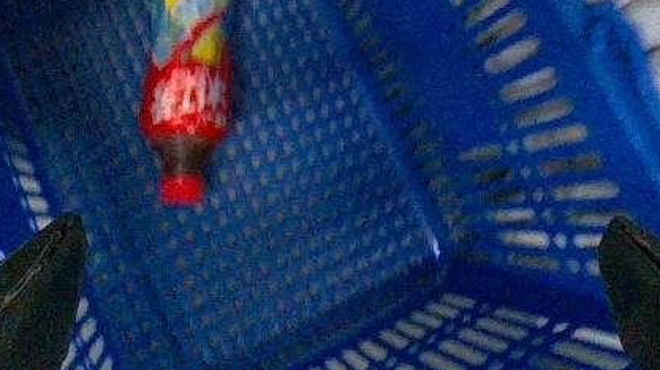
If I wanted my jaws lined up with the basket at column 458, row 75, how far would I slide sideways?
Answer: 9.8 centimeters right
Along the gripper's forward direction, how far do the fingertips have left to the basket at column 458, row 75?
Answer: 27.1 centimeters
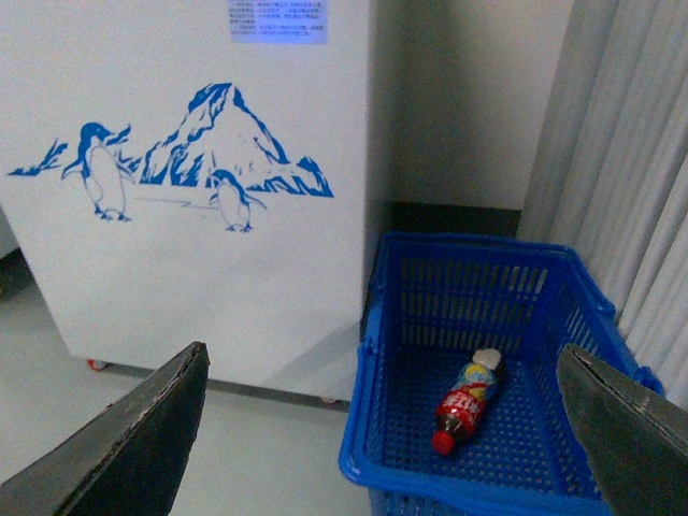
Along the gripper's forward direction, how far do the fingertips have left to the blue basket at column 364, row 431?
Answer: 21.7 centimeters
